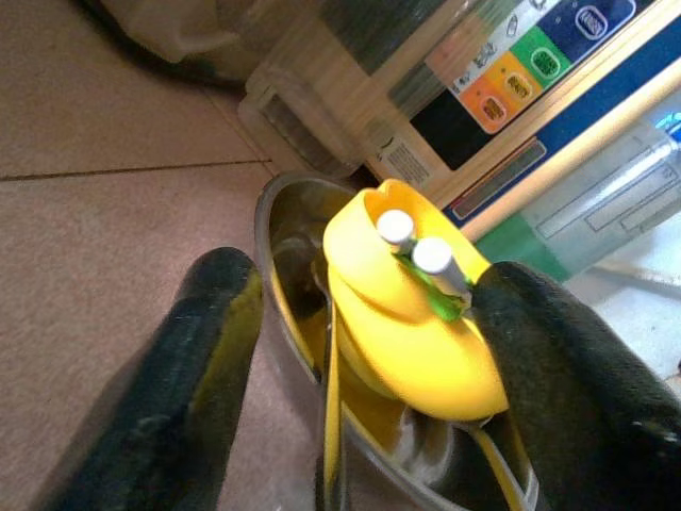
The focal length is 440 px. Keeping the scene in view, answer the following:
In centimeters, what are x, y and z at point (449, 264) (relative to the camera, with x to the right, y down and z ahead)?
(2.1, 0.2, 8.7)

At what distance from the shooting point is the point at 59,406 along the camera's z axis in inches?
3.83

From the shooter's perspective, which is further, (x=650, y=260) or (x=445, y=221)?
(x=650, y=260)

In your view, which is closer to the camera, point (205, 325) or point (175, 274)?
point (205, 325)

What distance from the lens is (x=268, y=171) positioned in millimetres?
248

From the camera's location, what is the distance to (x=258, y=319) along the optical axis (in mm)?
94

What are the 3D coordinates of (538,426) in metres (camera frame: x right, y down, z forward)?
(0.033, 0.030, 0.074)

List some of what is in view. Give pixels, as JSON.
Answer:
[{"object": "shiny metal dish", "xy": [293, 319]}]

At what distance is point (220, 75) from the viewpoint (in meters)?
0.240

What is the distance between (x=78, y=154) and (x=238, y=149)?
9.8 cm

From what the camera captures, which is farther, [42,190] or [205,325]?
[42,190]

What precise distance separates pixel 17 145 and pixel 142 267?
0.176 feet

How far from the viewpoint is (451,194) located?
0.975 feet

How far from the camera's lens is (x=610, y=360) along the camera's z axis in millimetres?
63

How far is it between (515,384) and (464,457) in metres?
0.100

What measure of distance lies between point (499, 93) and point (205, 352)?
26.4cm

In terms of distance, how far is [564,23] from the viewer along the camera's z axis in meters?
0.250

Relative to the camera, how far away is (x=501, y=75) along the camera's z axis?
0.267 metres
